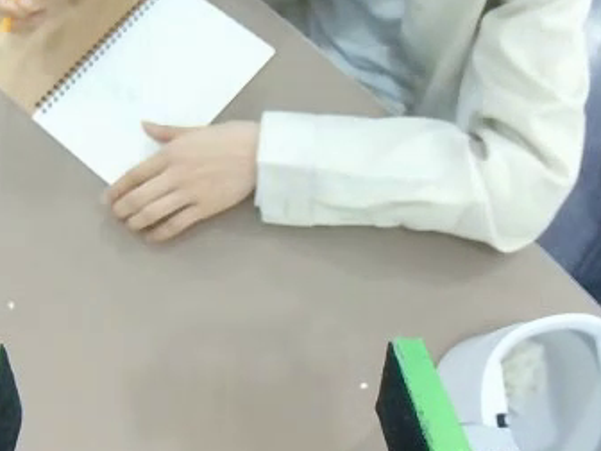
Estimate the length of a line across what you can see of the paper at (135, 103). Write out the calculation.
True size ≈ 20.7 cm
Endpoints: (79, 159), (225, 16)
Apparent size = √((225 − 79)² + (159 − 16)²) = 204 px
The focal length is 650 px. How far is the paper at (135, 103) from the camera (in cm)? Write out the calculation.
Depth = focal length × true size ÷ apparent size = 650 × 20.7 ÷ 204 = 66.0 cm
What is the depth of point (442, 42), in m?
0.63
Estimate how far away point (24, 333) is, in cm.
55.6
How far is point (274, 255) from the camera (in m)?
0.58
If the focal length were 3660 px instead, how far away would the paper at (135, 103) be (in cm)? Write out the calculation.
Depth = focal length × true size ÷ apparent size = 3660 × 20.7 ÷ 204 = 371.4 cm
